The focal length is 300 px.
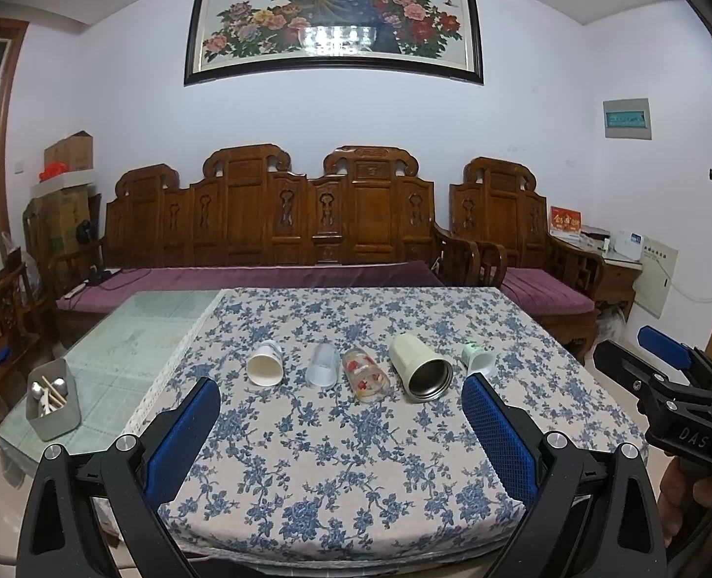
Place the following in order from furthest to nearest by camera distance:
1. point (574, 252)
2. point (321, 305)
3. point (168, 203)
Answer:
point (168, 203), point (574, 252), point (321, 305)

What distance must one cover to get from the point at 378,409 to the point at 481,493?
0.234 metres

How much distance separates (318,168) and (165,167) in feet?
3.181

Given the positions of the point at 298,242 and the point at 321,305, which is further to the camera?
the point at 298,242

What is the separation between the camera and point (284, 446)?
0.405 meters

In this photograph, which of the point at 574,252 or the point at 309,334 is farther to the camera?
the point at 574,252

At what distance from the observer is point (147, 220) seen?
1.523 metres

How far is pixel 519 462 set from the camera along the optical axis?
68 mm

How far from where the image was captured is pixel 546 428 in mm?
419

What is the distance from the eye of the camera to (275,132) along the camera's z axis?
1.493 metres

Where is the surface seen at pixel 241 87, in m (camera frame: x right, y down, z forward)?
(-0.648, -1.185, 1.378)

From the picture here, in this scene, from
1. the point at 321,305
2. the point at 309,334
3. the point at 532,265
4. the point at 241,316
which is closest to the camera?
the point at 309,334

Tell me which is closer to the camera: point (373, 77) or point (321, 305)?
point (321, 305)

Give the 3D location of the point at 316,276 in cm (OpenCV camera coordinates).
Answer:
(-18.9, -6.0, 143.6)

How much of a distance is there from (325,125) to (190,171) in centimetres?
84.9

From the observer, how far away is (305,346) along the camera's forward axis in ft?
2.222

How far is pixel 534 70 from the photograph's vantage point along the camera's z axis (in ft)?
4.508

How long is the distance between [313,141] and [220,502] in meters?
1.657

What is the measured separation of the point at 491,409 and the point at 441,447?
391 millimetres

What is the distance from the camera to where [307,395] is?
0.525 meters

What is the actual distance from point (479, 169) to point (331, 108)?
3.037 feet

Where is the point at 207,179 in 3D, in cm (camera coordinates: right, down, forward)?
(-85.7, -64.7, 152.0)

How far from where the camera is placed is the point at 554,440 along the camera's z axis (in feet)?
0.218
